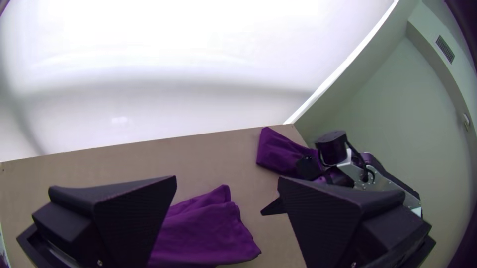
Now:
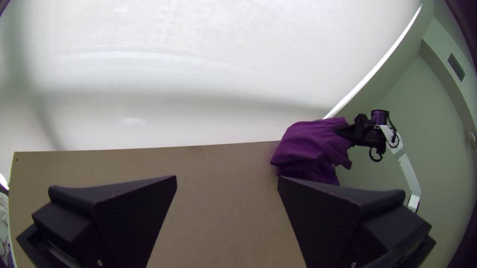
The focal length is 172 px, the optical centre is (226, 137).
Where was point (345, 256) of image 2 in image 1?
on the gripper
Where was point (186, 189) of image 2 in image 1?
hidden
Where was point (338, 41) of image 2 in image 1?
[313, 20]
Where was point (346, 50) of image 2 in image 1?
[324, 30]
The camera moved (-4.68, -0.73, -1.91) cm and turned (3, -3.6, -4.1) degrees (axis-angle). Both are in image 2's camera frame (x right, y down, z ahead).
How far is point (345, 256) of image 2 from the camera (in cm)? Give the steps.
Match in image 1: it moves with the camera, so can't triangulate
Depth by eye ≈ 4.0 cm
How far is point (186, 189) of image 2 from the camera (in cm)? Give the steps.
Match in image 1: hidden, so can't triangulate
Depth by eye ≈ 40.1 cm
